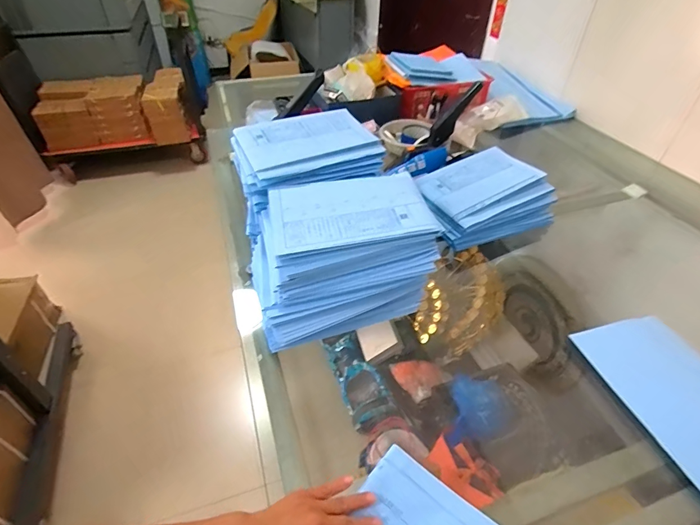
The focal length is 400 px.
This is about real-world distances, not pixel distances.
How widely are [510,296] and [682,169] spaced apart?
1.10 m

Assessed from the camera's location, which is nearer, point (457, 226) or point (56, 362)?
point (457, 226)

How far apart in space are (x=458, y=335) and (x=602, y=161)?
0.85m

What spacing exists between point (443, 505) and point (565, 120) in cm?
154.2

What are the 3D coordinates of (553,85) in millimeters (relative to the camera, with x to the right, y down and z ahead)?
(967, -841, 1897)

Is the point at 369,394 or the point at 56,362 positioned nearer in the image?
the point at 369,394

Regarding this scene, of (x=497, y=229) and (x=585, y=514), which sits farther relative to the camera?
(x=497, y=229)

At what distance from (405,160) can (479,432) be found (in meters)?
0.85

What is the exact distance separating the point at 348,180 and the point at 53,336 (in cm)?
177.2

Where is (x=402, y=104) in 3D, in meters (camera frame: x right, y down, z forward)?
(0.192, -0.576, 1.448)

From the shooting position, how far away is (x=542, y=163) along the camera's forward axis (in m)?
1.65

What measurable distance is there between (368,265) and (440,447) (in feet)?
2.31

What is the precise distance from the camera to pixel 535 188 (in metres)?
1.00

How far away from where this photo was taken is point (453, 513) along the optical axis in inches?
21.53

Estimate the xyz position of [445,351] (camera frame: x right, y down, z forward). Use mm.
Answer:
(396, 367, 1662)

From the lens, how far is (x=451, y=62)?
152.4 cm

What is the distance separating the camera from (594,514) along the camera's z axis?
575mm

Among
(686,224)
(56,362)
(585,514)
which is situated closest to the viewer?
(585,514)

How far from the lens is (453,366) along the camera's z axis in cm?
166.0

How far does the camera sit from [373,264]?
72.2 centimetres

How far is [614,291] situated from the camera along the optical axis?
1.57 m

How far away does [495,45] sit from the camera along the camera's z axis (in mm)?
1958

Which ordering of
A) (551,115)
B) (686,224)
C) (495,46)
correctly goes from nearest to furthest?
(686,224)
(551,115)
(495,46)
